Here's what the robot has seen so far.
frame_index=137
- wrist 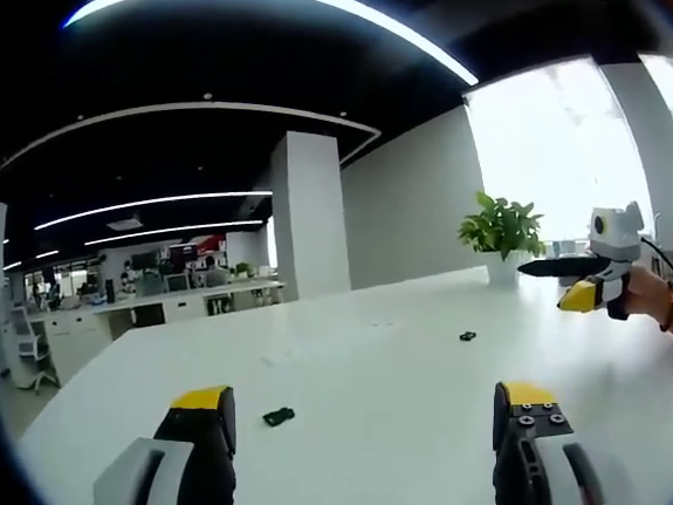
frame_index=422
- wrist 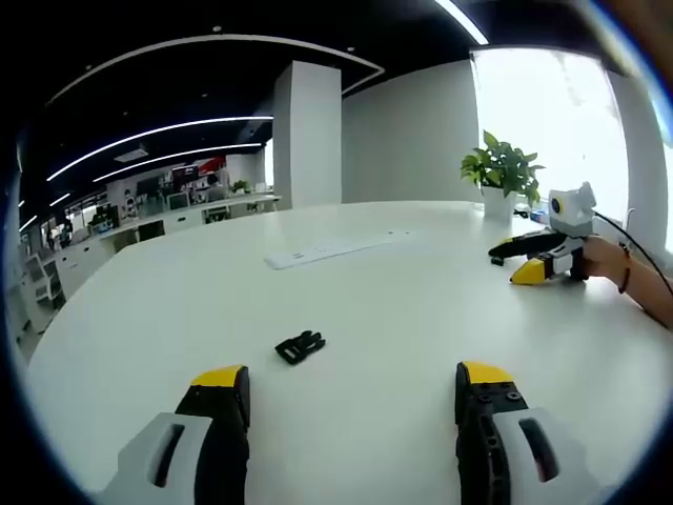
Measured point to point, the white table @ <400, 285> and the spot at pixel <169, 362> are 23 centimetres apart.
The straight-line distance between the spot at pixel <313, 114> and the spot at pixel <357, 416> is 281 centimetres.
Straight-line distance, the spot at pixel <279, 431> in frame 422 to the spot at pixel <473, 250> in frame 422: 37 centimetres.
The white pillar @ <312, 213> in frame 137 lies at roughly 275 centimetres from the camera.
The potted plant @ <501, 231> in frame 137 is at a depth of 76 centimetres.
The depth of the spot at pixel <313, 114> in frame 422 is 218 centimetres.
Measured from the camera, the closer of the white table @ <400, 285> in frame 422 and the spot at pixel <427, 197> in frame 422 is the white table @ <400, 285> in frame 422.
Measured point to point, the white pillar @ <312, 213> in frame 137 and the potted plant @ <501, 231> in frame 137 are 220 centimetres apart.
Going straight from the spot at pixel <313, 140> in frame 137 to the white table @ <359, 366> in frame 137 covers 309 centimetres.
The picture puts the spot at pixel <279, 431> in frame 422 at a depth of 8 centimetres.
